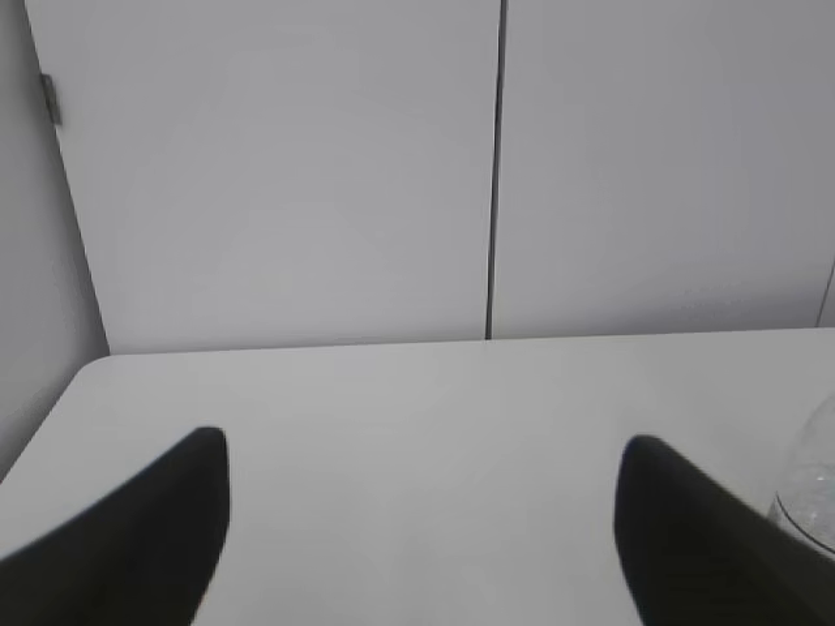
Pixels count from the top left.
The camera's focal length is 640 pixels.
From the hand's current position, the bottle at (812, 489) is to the right.
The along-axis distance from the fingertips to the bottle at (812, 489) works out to 15.0 cm.
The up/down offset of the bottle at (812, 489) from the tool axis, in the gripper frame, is 11.9 cm down.
